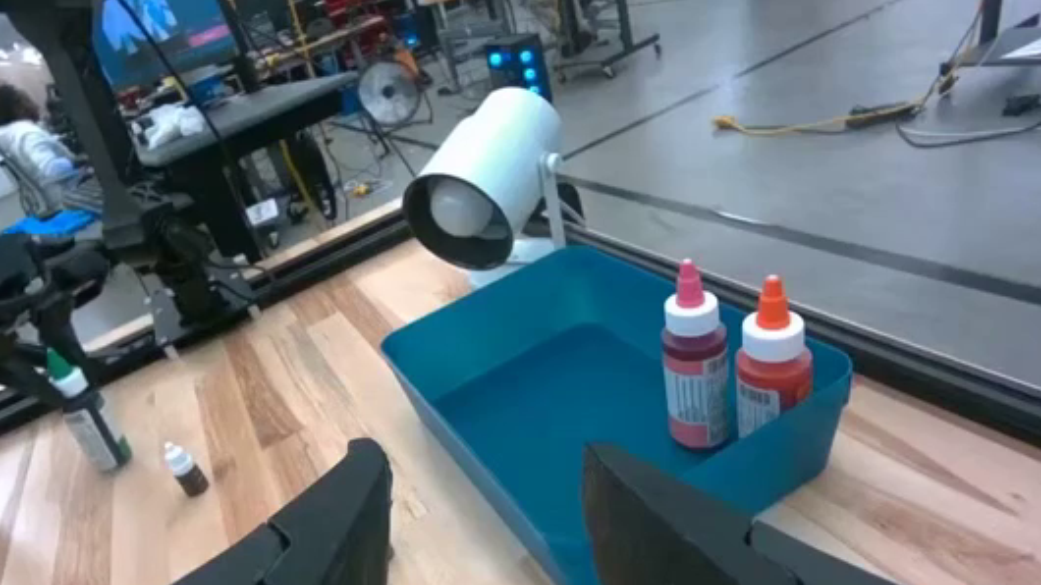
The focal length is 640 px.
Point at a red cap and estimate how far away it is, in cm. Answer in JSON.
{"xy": [770, 309], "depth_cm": 31.1}
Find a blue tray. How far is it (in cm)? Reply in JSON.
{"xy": [527, 364], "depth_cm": 52.6}
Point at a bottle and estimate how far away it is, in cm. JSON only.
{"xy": [692, 340], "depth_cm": 35.1}
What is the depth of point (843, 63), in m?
3.63
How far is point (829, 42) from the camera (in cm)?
395.8
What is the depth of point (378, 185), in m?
3.90
